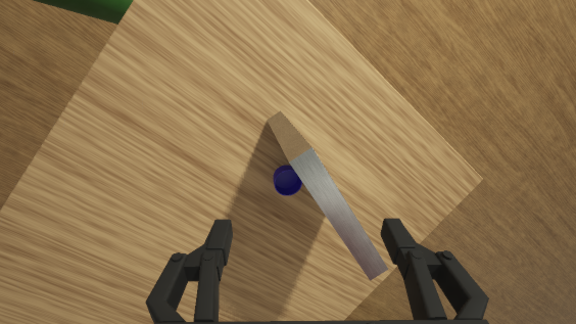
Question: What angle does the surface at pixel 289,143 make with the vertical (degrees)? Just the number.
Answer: 0

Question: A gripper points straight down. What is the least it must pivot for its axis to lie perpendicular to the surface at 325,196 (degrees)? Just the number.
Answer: 0

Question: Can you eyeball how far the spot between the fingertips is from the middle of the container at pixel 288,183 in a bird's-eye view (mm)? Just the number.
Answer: 129

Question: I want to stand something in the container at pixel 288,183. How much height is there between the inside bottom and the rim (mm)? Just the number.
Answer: 25

